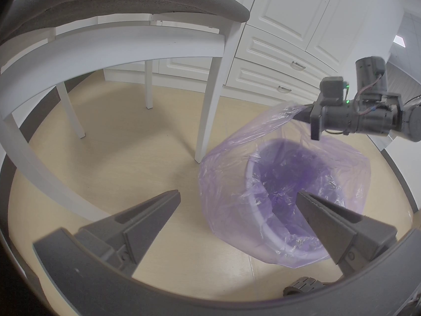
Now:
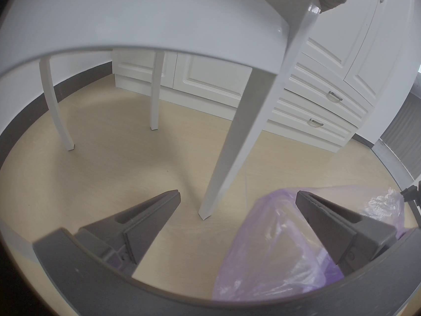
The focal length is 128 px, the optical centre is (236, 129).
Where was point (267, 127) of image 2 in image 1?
[241, 96]
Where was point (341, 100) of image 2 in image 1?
[304, 68]
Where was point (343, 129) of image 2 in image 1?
[310, 93]
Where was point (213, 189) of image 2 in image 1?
[202, 128]
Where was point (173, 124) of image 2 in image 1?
[163, 102]
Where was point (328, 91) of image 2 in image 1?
[291, 62]
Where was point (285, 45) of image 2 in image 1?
[223, 44]
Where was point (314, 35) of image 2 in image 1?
[274, 15]
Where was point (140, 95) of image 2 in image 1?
[129, 84]
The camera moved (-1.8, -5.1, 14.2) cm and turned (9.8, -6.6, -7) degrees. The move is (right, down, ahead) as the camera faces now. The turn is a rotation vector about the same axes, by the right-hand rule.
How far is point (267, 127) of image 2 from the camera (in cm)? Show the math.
In image 1: (241, 96)
Lens distortion: small
With the camera's turn undone = (241, 96) rotated by (-9.8, 6.6, 7) degrees = (258, 120)
Shift in x = 258 − 267 = -9 px, too small to triangulate
Depth by eye ≈ 73.0 cm
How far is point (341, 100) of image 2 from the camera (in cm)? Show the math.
In image 1: (304, 68)
Lens distortion: too large to triangulate
Depth by eye ≈ 58.0 cm
